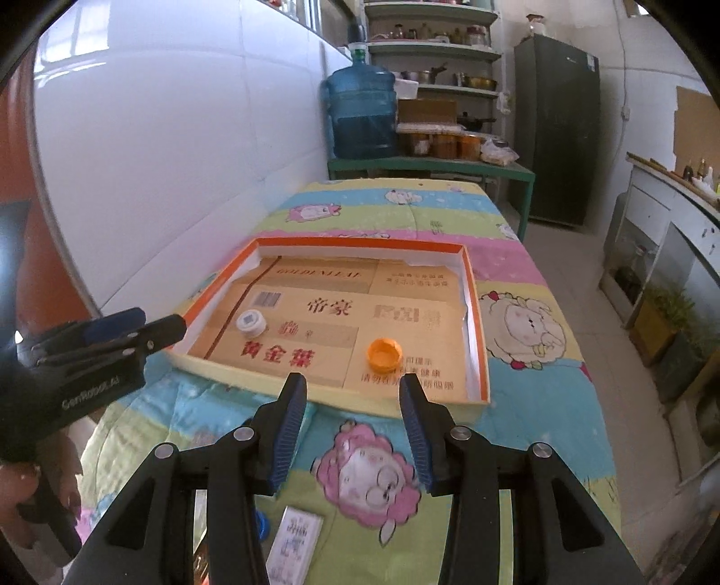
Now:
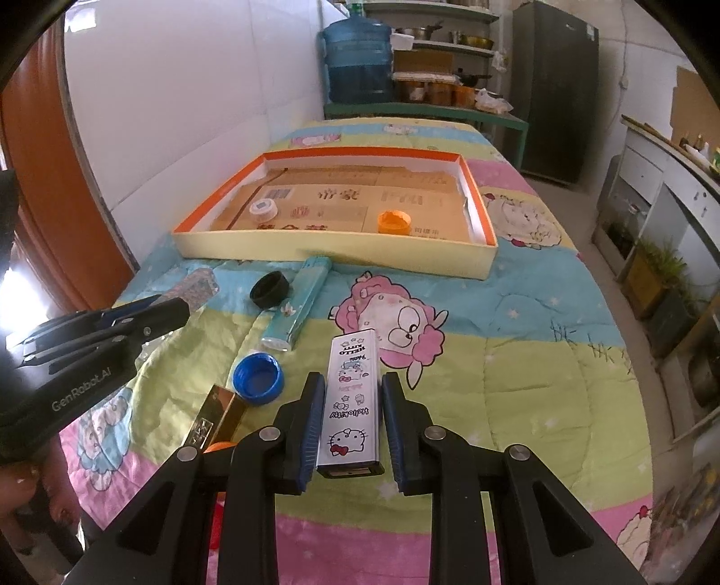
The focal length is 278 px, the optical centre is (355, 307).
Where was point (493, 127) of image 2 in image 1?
[498, 177]
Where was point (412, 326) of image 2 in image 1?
[390, 486]
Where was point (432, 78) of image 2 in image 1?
[437, 130]
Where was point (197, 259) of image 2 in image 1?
[186, 375]
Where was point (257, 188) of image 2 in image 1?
[247, 287]
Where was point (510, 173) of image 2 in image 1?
[518, 257]
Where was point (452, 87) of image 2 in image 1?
[457, 138]
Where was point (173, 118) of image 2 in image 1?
[160, 200]
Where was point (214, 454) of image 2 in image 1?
on the gripper
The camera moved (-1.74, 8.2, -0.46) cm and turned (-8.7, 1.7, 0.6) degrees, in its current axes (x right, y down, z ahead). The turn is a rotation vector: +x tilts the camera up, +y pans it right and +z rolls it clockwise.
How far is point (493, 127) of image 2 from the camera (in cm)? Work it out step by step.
Same point in image 1: (498, 177)
Lens distortion: too large to triangulate
Estimated depth ≈ 158.9 cm
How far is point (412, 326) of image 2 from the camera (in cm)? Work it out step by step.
Same point in image 1: (390, 486)
Lens distortion: too large to triangulate
Estimated depth ≈ 18.0 cm
